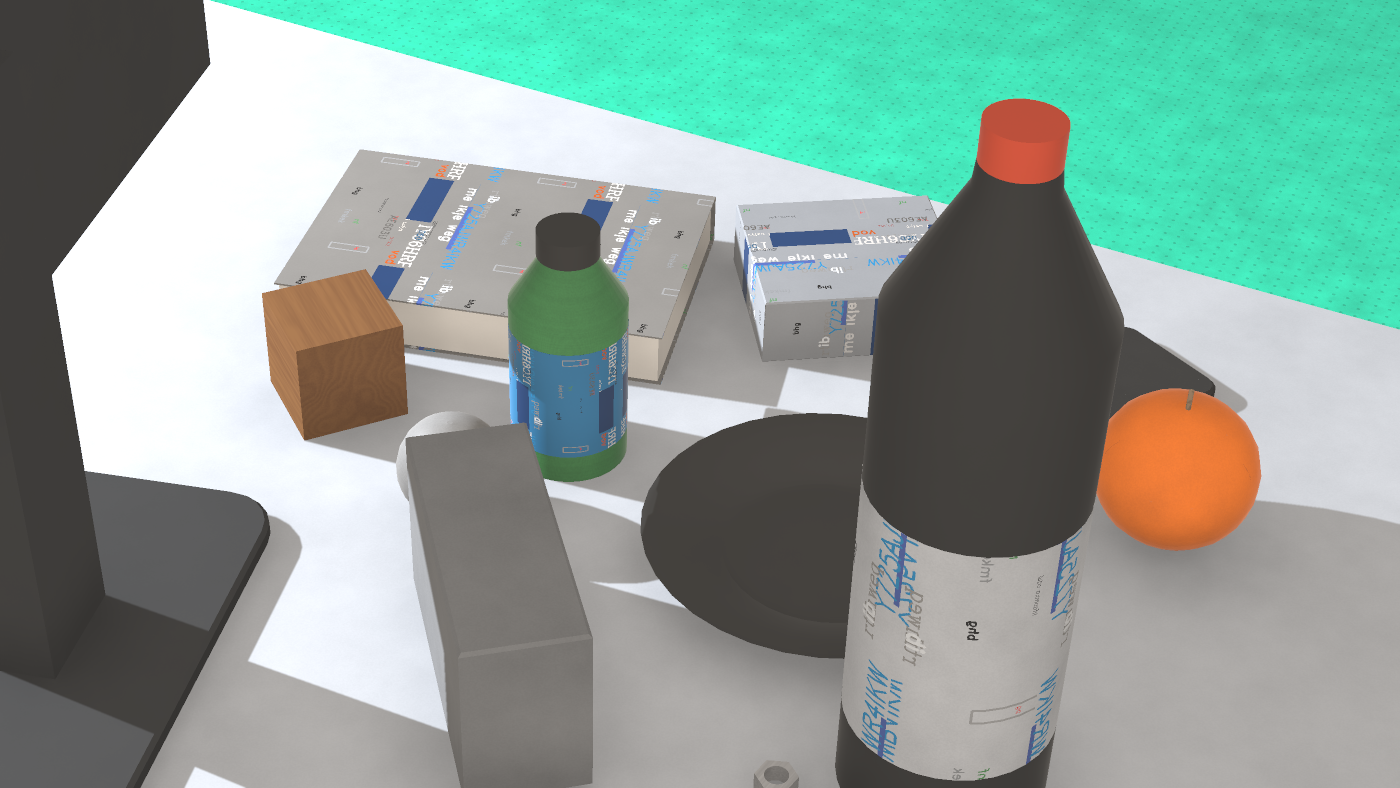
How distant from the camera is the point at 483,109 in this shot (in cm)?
138.4

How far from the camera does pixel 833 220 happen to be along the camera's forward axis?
1.225 meters

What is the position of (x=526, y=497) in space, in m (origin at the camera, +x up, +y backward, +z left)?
(-0.043, -0.955, 0.073)

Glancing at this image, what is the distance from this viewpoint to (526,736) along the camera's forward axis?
35.89 inches

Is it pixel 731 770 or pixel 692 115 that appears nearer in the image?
pixel 731 770

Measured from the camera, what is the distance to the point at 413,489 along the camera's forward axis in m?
0.979

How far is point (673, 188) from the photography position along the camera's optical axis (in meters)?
1.317

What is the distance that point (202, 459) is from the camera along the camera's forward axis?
3.618 feet

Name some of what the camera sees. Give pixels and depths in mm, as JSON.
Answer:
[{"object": "book", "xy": [484, 240], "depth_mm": 1213}, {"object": "box", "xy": [822, 270], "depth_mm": 1185}]

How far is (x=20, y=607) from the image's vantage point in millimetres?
942

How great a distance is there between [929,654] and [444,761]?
0.721 ft

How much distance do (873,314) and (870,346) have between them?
0.80 inches

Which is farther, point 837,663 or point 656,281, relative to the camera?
point 656,281

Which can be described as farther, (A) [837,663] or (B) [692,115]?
(B) [692,115]

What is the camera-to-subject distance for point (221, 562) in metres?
1.028

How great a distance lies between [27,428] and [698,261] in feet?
1.440

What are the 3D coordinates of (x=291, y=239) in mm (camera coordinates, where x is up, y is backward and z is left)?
(86, -1262, 227)

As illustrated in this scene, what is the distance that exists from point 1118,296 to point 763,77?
7.177ft
